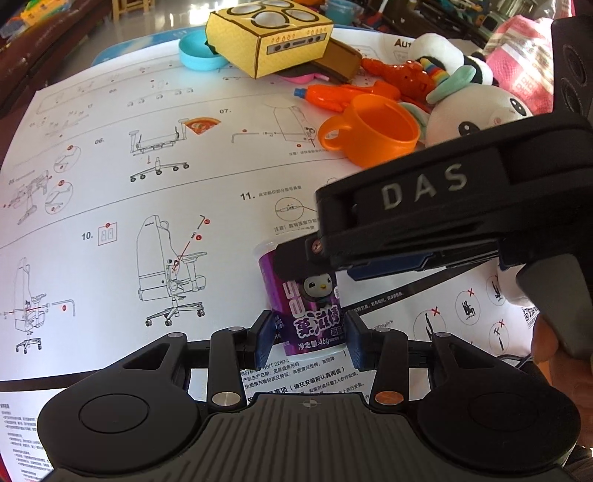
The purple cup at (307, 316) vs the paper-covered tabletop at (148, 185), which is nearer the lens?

The purple cup

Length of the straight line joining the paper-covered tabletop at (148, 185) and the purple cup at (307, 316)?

16.3 cm

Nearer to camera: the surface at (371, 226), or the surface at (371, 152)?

The surface at (371, 226)

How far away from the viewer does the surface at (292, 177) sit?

21.9 cm

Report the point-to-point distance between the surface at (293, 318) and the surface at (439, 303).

12.9 cm

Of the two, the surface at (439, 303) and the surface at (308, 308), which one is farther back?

The surface at (439, 303)

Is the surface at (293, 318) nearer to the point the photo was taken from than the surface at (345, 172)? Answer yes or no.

Yes

